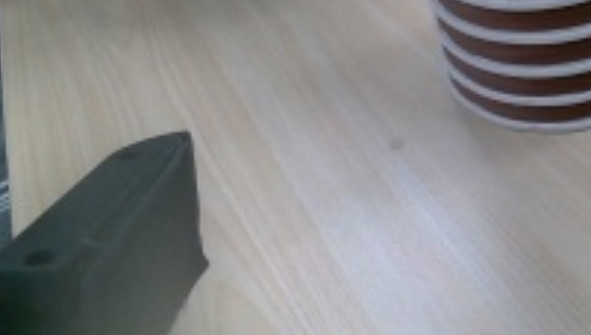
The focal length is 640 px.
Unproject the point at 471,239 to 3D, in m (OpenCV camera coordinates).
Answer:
(0.058, 0.024, 0.206)

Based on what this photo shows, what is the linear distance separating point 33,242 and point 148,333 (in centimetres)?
2.0

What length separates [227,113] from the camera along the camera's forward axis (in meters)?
0.293

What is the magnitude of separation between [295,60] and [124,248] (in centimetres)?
23.5

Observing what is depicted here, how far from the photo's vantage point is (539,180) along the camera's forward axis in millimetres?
211

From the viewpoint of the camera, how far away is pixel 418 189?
22.7 cm

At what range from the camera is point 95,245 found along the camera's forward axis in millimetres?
73

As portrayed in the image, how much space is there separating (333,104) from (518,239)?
105 mm

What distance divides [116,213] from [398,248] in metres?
0.148

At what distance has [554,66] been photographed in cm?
20.0

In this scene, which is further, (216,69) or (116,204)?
(216,69)

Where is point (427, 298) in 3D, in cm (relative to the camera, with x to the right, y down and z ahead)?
(4.2, 4.1, 19.8)

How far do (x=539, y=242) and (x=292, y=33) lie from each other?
0.562 feet

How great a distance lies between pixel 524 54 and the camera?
7.89 inches

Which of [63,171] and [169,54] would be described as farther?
[169,54]

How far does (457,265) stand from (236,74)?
155mm

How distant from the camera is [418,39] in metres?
0.283

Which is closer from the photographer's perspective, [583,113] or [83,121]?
[583,113]

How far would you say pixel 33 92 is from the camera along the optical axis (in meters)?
0.361

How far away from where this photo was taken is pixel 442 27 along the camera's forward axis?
8.93 inches

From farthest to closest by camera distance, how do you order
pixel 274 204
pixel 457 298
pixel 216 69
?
pixel 216 69, pixel 274 204, pixel 457 298

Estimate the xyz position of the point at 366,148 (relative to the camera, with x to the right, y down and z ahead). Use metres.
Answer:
(0.028, -0.008, 0.249)

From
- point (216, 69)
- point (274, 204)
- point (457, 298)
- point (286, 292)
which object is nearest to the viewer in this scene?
point (457, 298)
